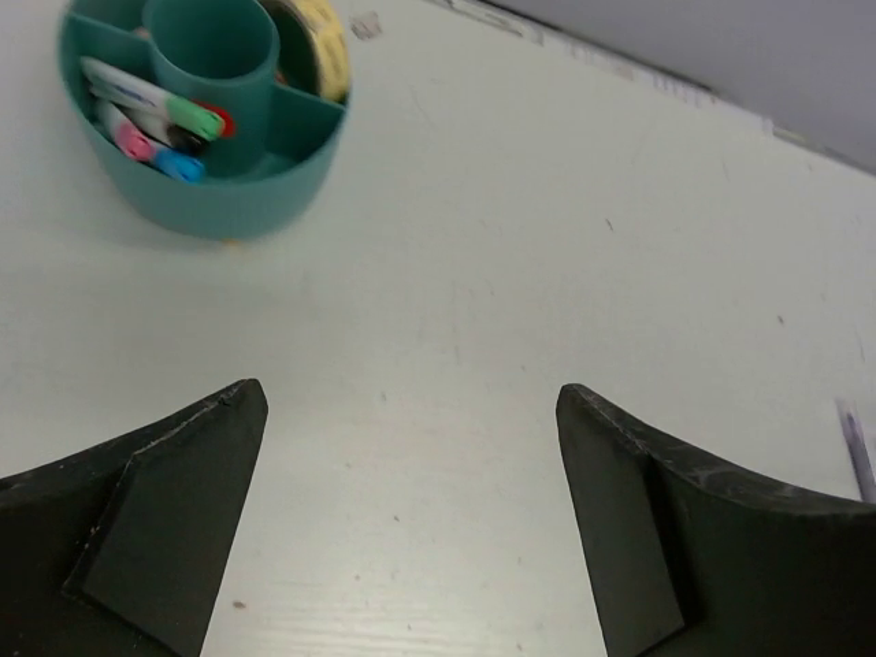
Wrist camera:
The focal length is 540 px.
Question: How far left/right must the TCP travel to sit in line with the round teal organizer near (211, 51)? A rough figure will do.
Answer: left 12cm

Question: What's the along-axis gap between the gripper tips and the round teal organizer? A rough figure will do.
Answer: roughly 24cm

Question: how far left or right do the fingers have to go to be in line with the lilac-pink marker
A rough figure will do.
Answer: left 15cm

